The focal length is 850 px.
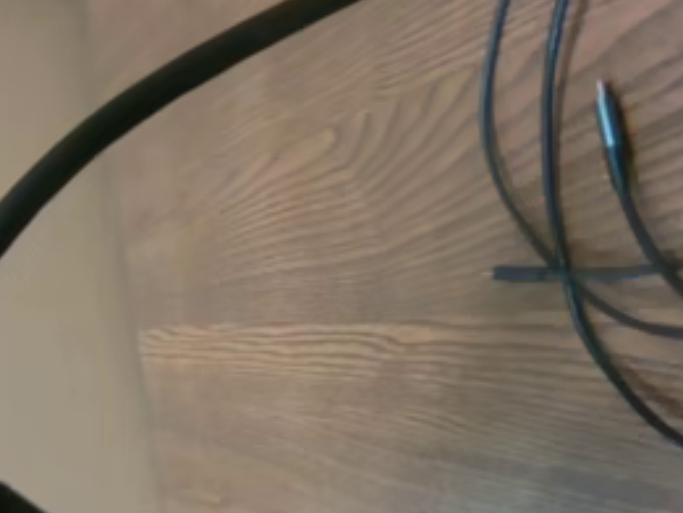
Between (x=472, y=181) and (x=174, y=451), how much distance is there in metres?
0.551

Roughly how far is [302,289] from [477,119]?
20.9 centimetres

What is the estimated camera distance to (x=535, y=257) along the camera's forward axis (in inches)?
15.94

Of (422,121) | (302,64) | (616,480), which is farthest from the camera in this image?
(302,64)

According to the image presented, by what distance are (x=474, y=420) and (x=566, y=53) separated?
0.186 m

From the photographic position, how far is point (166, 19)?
0.750 meters

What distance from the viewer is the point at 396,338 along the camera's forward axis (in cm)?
50.5

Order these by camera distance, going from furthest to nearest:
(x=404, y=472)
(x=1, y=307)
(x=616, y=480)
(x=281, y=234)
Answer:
1. (x=1, y=307)
2. (x=281, y=234)
3. (x=404, y=472)
4. (x=616, y=480)

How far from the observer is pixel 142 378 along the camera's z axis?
0.930 m

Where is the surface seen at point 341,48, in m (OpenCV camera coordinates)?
(-0.002, -0.122, 0.519)

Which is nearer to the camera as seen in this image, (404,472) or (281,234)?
(404,472)

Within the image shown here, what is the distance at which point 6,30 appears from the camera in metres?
0.891

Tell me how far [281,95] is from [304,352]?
177 millimetres

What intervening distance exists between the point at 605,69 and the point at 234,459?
0.489m

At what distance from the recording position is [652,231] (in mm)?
352

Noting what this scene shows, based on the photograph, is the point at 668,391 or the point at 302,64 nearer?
the point at 668,391

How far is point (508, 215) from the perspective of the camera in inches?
16.40

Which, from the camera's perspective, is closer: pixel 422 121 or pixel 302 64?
pixel 422 121

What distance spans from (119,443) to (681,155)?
0.759 metres

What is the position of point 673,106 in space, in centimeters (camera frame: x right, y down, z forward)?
(12.0, -5.4, 33.9)

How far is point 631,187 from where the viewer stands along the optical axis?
1.174 feet

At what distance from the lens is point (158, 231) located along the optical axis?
82.6 cm

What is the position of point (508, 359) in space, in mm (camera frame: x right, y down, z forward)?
(80, 51, 427)
